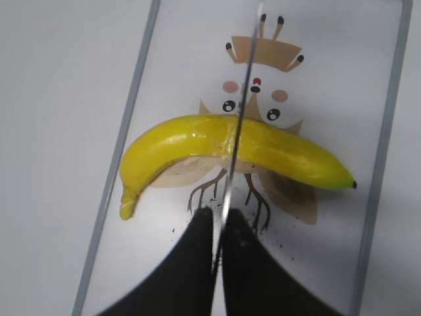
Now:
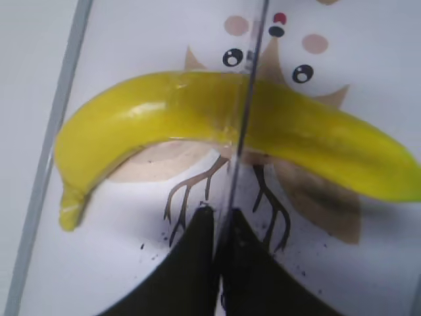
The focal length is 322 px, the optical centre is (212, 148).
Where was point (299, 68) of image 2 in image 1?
[271, 111]
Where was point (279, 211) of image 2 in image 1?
[262, 203]
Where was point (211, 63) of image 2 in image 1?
[215, 110]
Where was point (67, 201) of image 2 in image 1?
[126, 198]
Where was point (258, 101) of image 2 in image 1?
[242, 132]
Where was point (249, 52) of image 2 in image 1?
[239, 103]
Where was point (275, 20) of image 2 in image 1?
[254, 82]
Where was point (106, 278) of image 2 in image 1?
[150, 252]
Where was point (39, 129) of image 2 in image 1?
[106, 155]
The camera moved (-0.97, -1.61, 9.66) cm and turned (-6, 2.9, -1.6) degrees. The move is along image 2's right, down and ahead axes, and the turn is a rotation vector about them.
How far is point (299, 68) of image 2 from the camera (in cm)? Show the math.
Same point in image 1: (271, 111)
Lens distortion: small
Corrected for the turn = (271, 111) rotated by (6, -2.9, 1.6) degrees = (257, 78)
Disparity in x = 257 - 299 = -42 px
Pixels from centre = 257 - 212 = 45 px
Depth = (focal length · move right - pixels from centre · move ahead) / disparity = (322 · (-0.97) - 45 · 9.66) / (-42) = (-312.34 - 434.7) / (-42) = -747.04 / (-42) = 17.8 cm
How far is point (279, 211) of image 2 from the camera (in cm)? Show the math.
Same point in image 1: (262, 203)
Lens distortion: small
Corrected for the turn = (262, 203) rotated by (6, -2.9, 1.6) degrees = (244, 170)
Disparity in y = 170 - 211 = -41 px
Pixels from centre = 170 - 148 = 22 px
Depth = (focal length · move down - pixels from centre · move ahead) / disparity = (322 · (-1.61) - 22 · 9.66) / (-41) = (-518.42 - 212.52) / (-41) = -730.94 / (-41) = 17.8 cm
